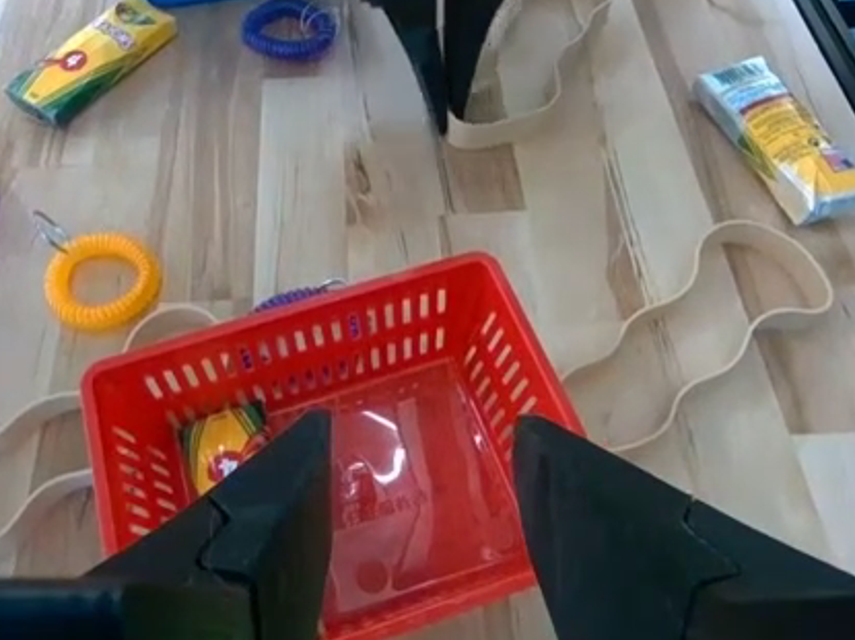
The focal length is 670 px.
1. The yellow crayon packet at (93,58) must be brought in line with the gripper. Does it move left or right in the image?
right
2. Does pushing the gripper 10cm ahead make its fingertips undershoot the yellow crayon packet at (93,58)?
yes
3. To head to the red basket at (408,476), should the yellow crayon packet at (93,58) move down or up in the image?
down
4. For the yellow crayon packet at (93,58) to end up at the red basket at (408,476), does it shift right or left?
right
